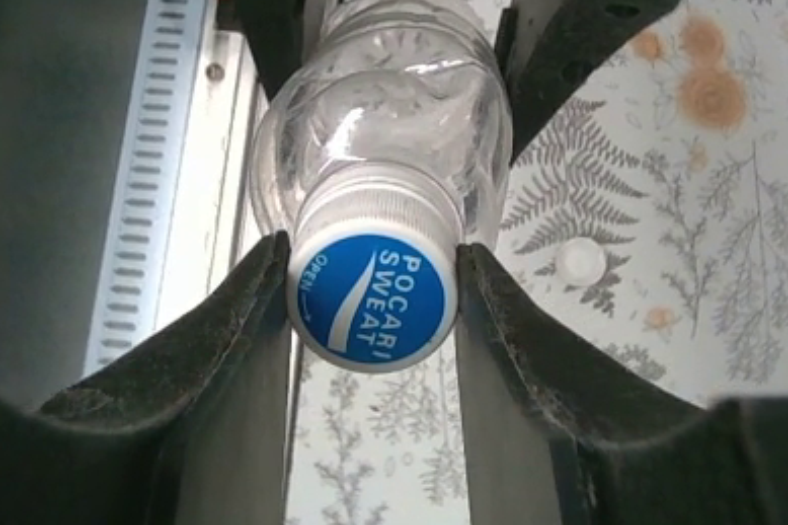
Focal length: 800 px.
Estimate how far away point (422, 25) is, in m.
0.192
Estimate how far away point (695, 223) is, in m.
0.514
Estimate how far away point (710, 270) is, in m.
0.507
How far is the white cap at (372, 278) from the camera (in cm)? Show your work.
Physical span ≈ 3.7 cm
Edges: (368, 372), (379, 163)
Span in pixels = sqrt((379 - 368)^2 + (372 - 163)^2) = 209 px
Distance from the camera = focal length * physical span / span in pixels = 800 * 3.7 / 209 = 14.2 cm
